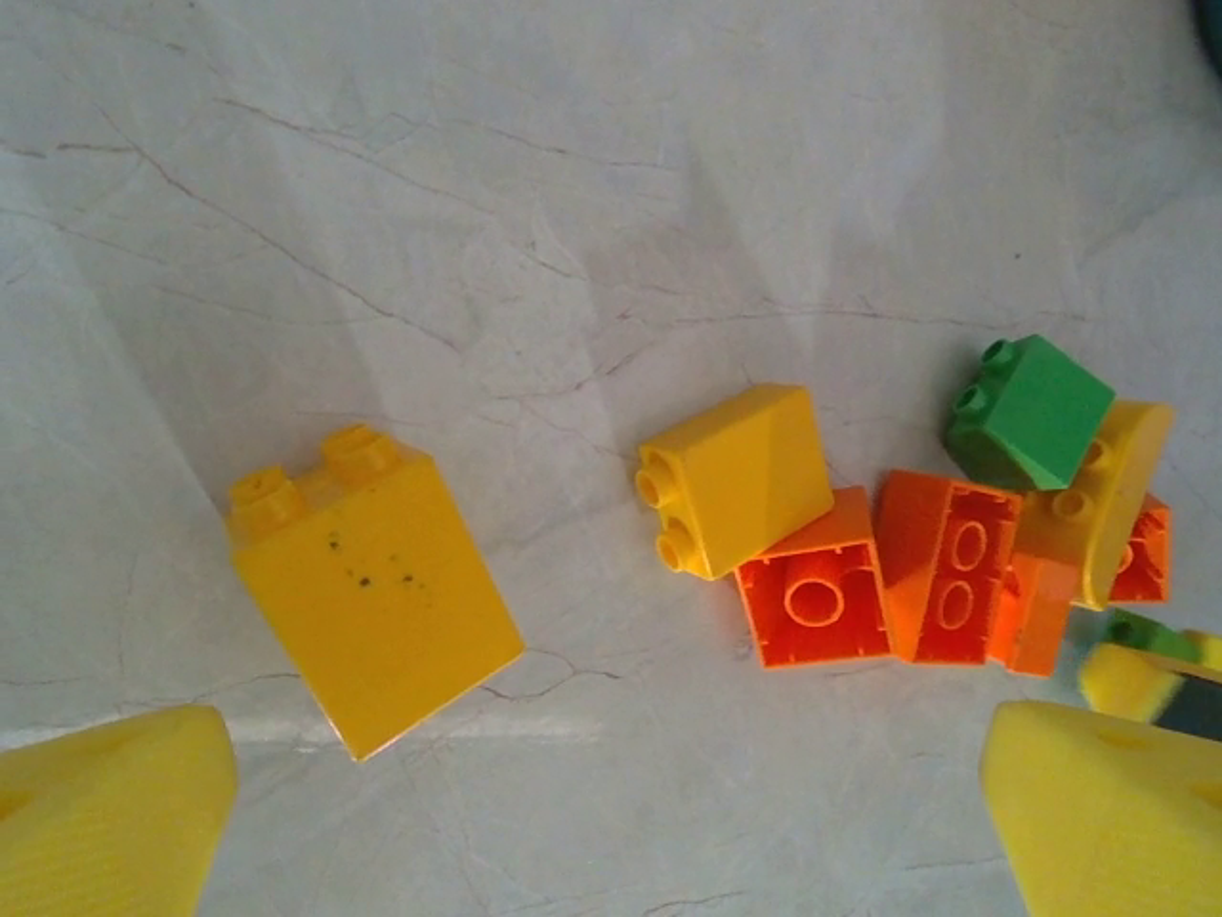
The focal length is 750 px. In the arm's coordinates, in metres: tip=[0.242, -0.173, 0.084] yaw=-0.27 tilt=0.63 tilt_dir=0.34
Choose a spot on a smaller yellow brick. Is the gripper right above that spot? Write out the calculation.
Smaller yellow brick: pixel (732, 478)
Where the gripper would land: (496, 657)
Gap right in the picture ~ 0.061 m
Gap up in the picture ~ 0.023 m
Picture right, in the arm's axes = (cos(yaw), sin(yaw)) = (cos(-0.27), sin(-0.27)) = (0.964, -0.267)
Picture up, in the arm's axes = (-sin(yaw), cos(yaw)) = (0.267, 0.964)
Move = gap right * picture right + gap up * picture up = 0.061 * (0.964, -0.267) + 0.023 * (0.267, 0.964) = (0.065, 0.006) m
Goal = tip + move = (0.242, -0.173) + (0.065, 0.006) = (0.307, -0.167) m
Length of the move = sqrt(0.065**2 + 0.006**2) = 0.065 m
Lined up (within 0.02 m)? 0.065 >= 0.02, so no
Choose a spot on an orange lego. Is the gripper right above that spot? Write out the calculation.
Orange lego: pixel (812, 591)
Where the gripper would land: (496, 657)
Gap right in the picture ~ 0.086 m
Gap up in the picture ~ -0.005 m, after correcting for the viewing angle (in raw pixels, the point is above the landing spot)
Picture right, in the arm's axes = (cos(yaw), sin(yaw)) = (cos(-0.27), sin(-0.27)) = (0.964, -0.267)
Picture up, in the arm's axes = (-sin(yaw), cos(yaw)) = (0.267, 0.964)
Move = gap right * picture right + gap up * picture up = 0.086 * (0.964, -0.267) + (-0.005) * (0.267, 0.964) = (0.082, -0.028) m
Goal = tip + move = (0.242, -0.173) + (0.082, -0.028) = (0.324, -0.201) m
Length of the move = sqrt(0.082**2 + (-0.028)**2) = 0.087 m
Lined up (within 0.02 m)? 0.087 >= 0.02, so no
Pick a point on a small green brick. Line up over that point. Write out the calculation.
Small green brick: pixel (1024, 421)
Where the gripper would land: (496, 657)
Gap right in the picture ~ 0.151 m
Gap up in the picture ~ 0.033 m
Picture right, in the arm's axes = (cos(yaw), sin(yaw)) = (cos(-0.27), sin(-0.27)) = (0.964, -0.267)
Picture up, in the arm's axes = (-sin(yaw), cos(yaw)) = (0.267, 0.964)
Move = gap right * picture right + gap up * picture up = 0.151 * (0.964, -0.267) + 0.033 * (0.267, 0.964) = (0.154, -0.009) m
Goal = tip + move = (0.242, -0.173) + (0.154, -0.009) = (0.396, -0.182) m
Length of the move = sqrt(0.154**2 + (-0.009)**2) = 0.154 m
Lined up before moving (within 0.02 m)? 0.154 >= 0.02, so no
